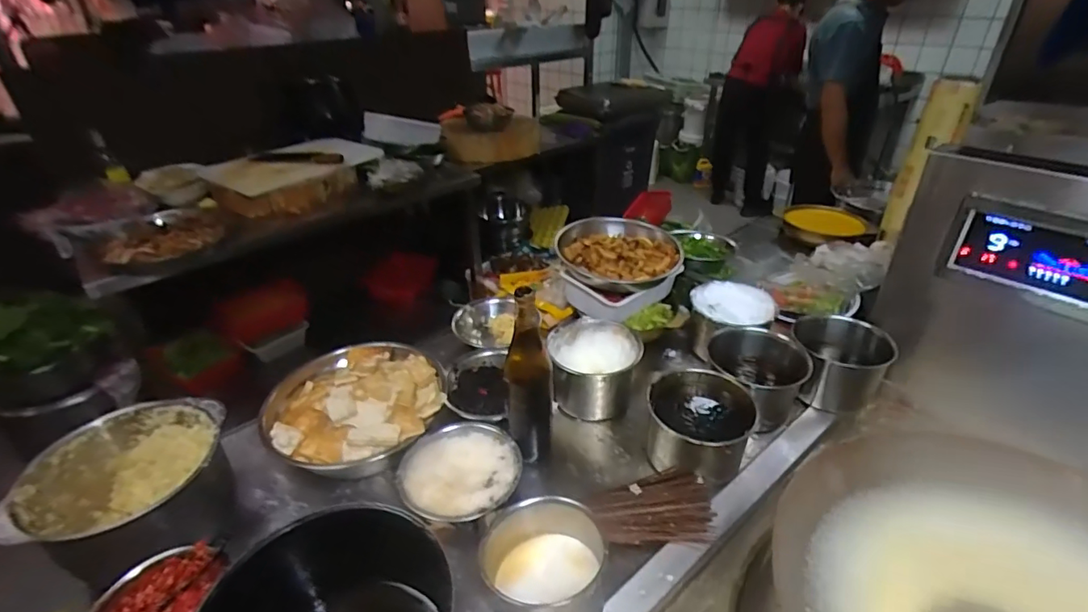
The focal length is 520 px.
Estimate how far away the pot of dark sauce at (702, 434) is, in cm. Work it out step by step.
Edge pixels: (706, 369), (707, 484)
Physical span ~ 17.2 cm
Span in the image = sqrt((707 - 706)**2 + (484 - 369)**2) = 115 px
Distance from the camera = focal length * physical span / span in the image = 520 * 17.2 / 115 = 77.8 cm
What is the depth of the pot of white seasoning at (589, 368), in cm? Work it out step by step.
Edge pixels: (595, 318), (595, 422)
Physical span ~ 18.0 cm
Span in the image = 422 - 318 = 104 px
Distance from the camera = focal length * physical span / span in the image = 520 * 18.0 / 104 = 90.0 cm
